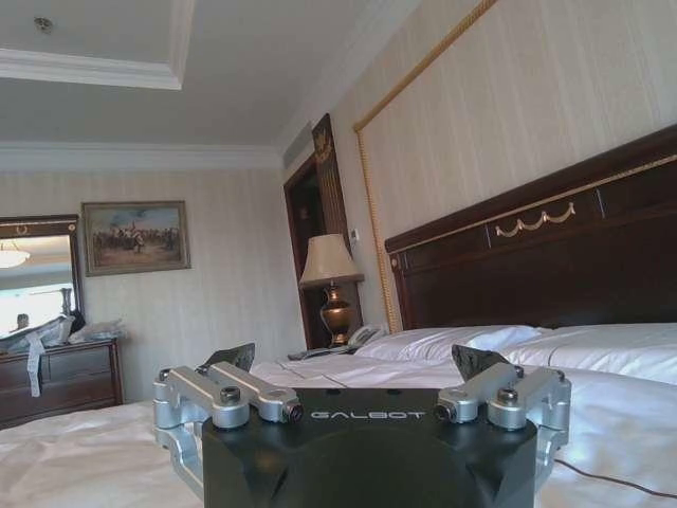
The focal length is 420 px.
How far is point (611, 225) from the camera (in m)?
1.261
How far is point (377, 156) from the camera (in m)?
2.548
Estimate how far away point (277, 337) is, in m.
3.875
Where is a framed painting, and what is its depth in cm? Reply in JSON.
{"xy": [130, 237], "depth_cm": 350.0}
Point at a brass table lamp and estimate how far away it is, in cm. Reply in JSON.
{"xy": [330, 265], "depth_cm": 265.1}
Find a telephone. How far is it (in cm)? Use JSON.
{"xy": [367, 332], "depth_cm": 241.9}
